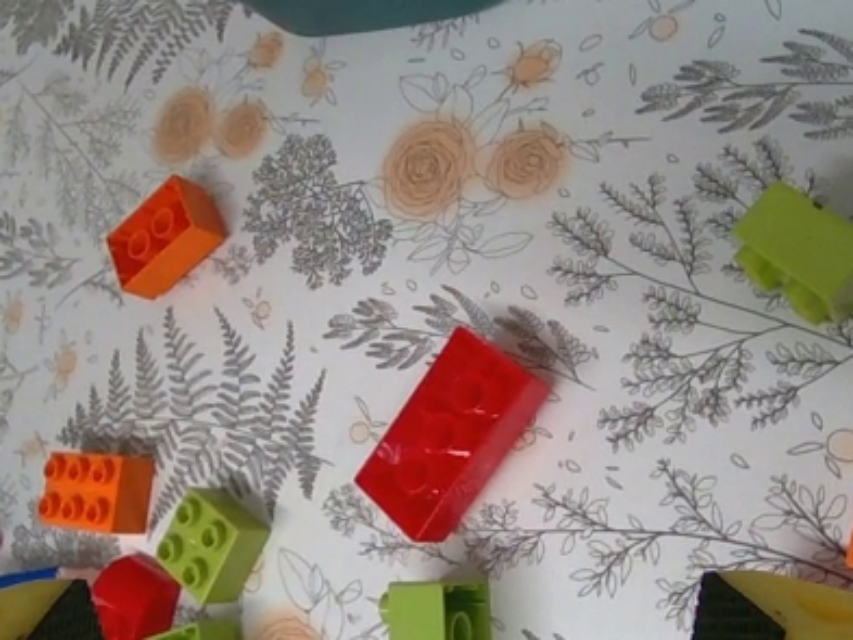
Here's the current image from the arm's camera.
### Sliding the camera sideways to centre the small orange lego at pixel <172, 228>, which way should it move, right or left?
Options: left | right
left

### If you nudge a selection box from the small orange lego at pixel <172, 228> to the light green lego at pixel <808, 250> on this image using arrow keys, do you press right or left?
Options: right | left
right

### If the light green lego at pixel <808, 250> swapped spots with whatever lies at the centre of the frame, would the centre item head right or left?
Options: right | left
right

### If a portrait-mode effect kept the foreground crisp and blurred the background, which of the light green lego at pixel <808, 250> or the small orange lego at pixel <172, 228> would end up blurrier?
Options: the small orange lego | the light green lego
the small orange lego

### If the small orange lego at pixel <172, 228> were picked up and set down right beside the light green lego at pixel <808, 250>, would it have moved mostly toward the camera or away from the camera?
Options: toward the camera | away from the camera
toward the camera

